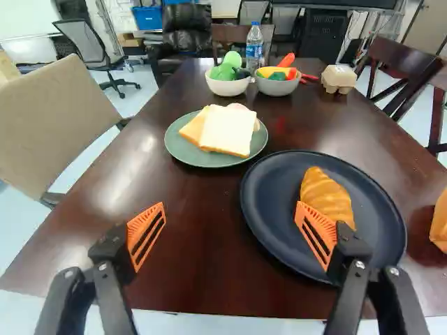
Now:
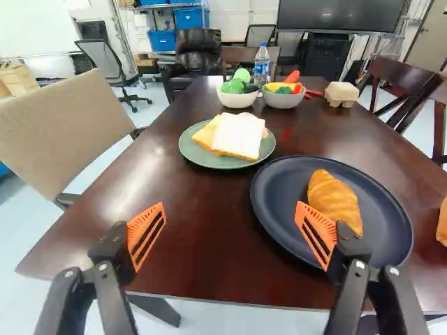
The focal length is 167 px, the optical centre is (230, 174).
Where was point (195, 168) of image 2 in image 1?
[183, 167]
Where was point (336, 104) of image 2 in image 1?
[333, 90]
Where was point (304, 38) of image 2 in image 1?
[301, 15]
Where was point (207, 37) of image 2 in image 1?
[196, 13]
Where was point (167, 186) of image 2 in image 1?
[154, 188]
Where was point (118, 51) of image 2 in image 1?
[100, 31]
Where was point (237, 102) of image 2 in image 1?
[227, 90]
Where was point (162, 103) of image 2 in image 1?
[151, 88]
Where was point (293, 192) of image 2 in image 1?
[285, 191]
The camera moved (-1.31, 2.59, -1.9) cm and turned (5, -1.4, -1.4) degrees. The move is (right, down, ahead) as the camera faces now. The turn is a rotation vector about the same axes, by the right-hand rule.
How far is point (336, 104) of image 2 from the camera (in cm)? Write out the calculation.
Same point in image 1: (333, 90)
Lens distortion: small
With the camera's turn undone = (333, 90) rotated by (-5, 1.4, 1.4) degrees = (336, 109)
Parallax in y = 109 - 104 = 5 px, too small to triangulate
Estimated depth ~ 65.8 cm
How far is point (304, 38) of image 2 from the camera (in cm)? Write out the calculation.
Same point in image 1: (301, 15)
Lens distortion: small
With the camera's turn undone = (301, 15) rotated by (-5, 1.4, 1.4) degrees = (304, 41)
Parallax in y = 41 - 38 = 3 px, too small to triangulate
Estimated depth ~ 274.8 cm
